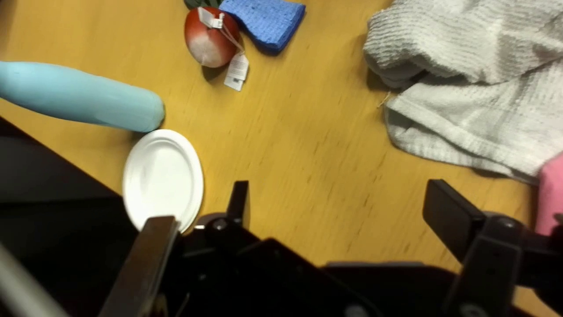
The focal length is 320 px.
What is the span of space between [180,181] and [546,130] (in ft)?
1.51

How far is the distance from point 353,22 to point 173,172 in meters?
0.35

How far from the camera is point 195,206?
0.49 m

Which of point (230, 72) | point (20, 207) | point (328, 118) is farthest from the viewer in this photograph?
point (20, 207)

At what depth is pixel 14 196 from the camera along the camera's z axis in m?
0.81

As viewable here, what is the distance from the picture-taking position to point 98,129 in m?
0.63

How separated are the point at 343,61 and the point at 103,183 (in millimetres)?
498

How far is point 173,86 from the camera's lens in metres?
0.54

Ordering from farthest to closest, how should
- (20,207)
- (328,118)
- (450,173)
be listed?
(20,207) > (328,118) > (450,173)

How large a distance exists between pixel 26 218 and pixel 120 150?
0.41 meters

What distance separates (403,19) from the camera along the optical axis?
304mm

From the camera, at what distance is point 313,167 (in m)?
0.41

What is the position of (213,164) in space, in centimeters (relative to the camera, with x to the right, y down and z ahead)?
(-10.3, 0.7, 48.9)

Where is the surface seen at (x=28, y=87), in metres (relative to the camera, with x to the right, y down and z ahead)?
(-0.284, -0.080, 0.363)

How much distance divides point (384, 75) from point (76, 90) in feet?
1.21

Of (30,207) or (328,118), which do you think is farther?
(30,207)

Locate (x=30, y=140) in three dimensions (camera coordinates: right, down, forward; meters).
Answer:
(-0.644, -0.047, 0.827)

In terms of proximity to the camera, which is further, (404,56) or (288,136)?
(288,136)

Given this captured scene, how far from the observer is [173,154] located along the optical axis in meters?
0.53

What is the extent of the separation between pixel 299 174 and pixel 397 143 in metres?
0.13

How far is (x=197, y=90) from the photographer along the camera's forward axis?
51.3 centimetres

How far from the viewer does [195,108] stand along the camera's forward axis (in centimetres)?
51.3
